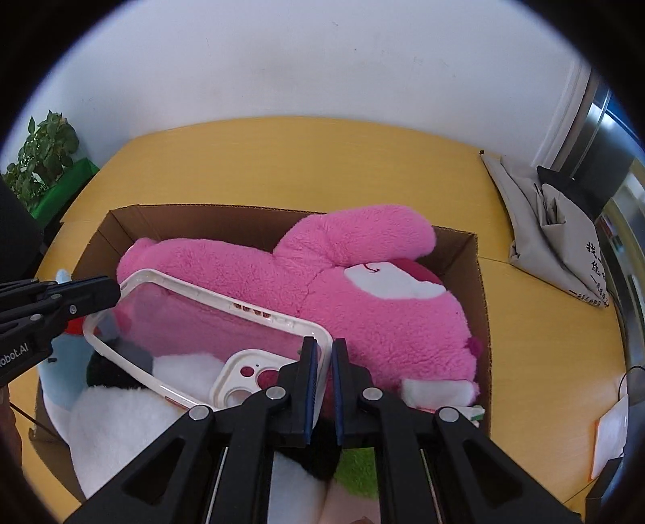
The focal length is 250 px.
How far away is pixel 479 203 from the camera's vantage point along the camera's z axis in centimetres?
38.1

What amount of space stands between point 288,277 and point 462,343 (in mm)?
111

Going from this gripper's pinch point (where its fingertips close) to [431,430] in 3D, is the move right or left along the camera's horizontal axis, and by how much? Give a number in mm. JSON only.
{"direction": "right", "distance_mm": 32}

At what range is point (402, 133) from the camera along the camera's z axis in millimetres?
507

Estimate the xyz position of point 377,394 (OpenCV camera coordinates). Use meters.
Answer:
(0.017, 0.038, 0.074)

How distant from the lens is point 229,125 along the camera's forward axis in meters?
0.53

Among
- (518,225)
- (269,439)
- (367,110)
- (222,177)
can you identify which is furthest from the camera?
(367,110)

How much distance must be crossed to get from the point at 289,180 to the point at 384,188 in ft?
0.51

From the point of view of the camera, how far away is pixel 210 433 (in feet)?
0.19

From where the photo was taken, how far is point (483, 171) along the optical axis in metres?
0.45

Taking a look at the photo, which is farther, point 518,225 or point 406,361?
point 518,225

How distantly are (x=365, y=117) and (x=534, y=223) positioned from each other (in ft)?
1.58

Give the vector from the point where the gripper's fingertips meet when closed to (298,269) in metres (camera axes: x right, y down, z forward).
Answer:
(-0.018, -0.042, 0.030)

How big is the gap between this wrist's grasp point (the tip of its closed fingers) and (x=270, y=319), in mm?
34

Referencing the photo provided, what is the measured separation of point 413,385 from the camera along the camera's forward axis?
0.354 ft

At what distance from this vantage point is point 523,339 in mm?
244

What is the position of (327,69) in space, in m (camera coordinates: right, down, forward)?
(0.009, -0.505, 0.442)

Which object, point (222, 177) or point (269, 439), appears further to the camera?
point (222, 177)

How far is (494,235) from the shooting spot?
0.34m

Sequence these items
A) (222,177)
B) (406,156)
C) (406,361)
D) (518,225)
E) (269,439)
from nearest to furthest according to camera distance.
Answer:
(269,439), (406,361), (518,225), (222,177), (406,156)

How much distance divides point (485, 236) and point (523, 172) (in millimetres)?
273

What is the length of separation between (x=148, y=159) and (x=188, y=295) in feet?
1.89

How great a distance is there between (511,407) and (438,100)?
658 mm

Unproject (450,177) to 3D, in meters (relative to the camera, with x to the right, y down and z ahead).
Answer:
(0.248, -0.199, 0.416)

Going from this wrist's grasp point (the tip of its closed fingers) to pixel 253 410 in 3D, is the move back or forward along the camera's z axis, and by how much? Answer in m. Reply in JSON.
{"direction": "back", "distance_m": 0.063}

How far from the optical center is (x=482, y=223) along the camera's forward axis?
1.154 feet

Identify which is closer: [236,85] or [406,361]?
[406,361]
